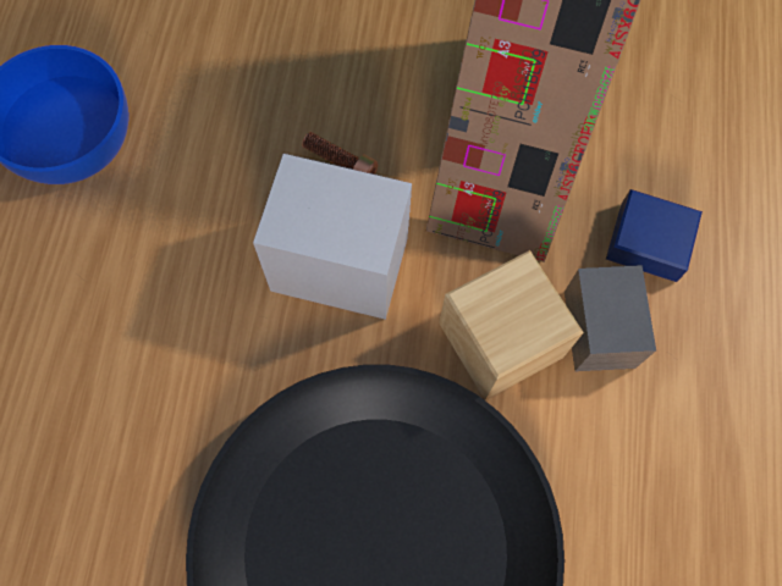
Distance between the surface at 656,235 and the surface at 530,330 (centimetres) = 9.9
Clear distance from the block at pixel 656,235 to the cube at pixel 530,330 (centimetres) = 4.9
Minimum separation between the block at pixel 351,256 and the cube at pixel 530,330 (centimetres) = 2.7
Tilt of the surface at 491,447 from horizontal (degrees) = 37
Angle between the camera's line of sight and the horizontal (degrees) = 70
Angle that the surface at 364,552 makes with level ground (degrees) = 0
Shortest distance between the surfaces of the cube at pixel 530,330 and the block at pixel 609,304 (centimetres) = 0.5
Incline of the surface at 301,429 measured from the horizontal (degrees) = 35
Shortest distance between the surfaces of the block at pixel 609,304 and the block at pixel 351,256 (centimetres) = 8.7
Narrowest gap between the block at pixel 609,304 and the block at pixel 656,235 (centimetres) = 1.3
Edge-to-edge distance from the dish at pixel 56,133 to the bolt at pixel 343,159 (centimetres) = 9.6
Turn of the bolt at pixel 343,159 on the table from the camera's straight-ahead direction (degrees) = 62
